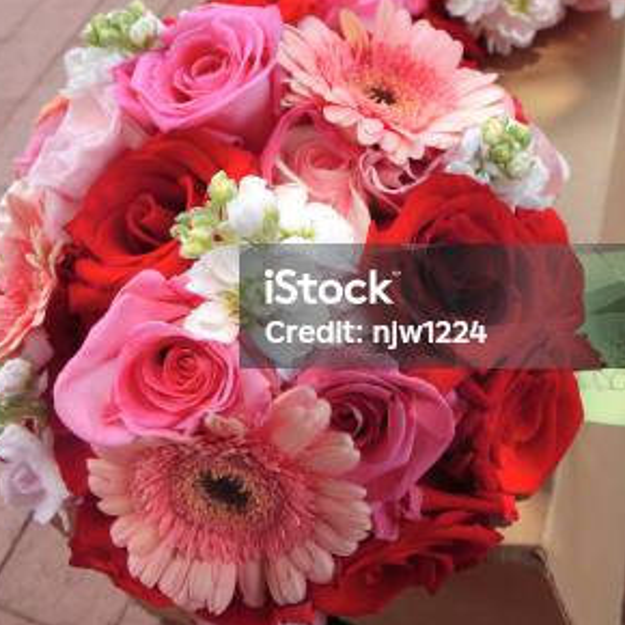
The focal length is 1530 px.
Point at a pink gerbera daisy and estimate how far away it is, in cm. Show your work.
Location: (235, 507)
Opposite edges: (113, 524), (360, 488)
Size in the image = sqrt((360 - 113)^2 + (524 - 488)^2) = 250 px
Real size ≈ 8.9 cm
Depth = focal length * real size / size in the image = 1530 * 8.9 / 250 = 54.5 cm
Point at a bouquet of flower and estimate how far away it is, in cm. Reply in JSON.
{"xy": [179, 335], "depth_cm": 54.3}
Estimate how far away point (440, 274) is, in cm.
57.1
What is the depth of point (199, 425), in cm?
53.2
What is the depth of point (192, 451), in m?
0.536
